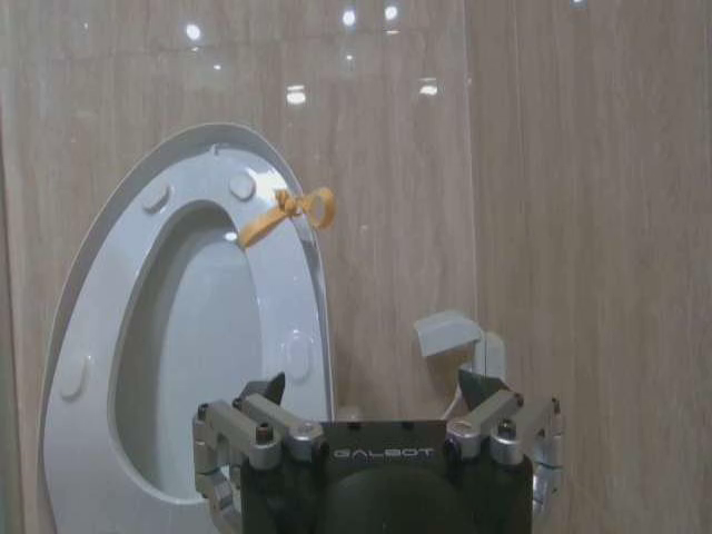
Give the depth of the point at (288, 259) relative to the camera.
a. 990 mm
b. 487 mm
b
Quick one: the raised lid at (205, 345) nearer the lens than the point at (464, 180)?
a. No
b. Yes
b
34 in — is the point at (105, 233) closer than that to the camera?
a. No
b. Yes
b
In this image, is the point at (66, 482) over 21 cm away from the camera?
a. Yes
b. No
a
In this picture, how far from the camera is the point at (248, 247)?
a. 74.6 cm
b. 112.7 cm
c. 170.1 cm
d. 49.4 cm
d
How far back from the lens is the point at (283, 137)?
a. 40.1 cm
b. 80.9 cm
b
